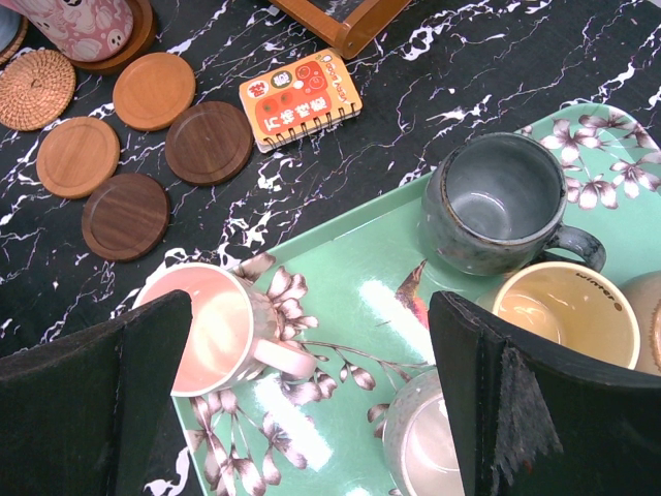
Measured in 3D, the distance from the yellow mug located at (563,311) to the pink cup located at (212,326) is twenty-eight centimetres.
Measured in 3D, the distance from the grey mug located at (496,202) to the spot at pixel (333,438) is twenty-four centimetres.
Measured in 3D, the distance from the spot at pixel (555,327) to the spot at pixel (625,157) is sixteen centimetres.
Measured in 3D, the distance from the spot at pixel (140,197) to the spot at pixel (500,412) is thirty-eight centimetres.
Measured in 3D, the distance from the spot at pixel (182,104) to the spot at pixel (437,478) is thirty-nine centimetres.
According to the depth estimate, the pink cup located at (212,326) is thirty-five centimetres from the camera.
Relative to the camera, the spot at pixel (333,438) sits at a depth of thirty-two centimetres.
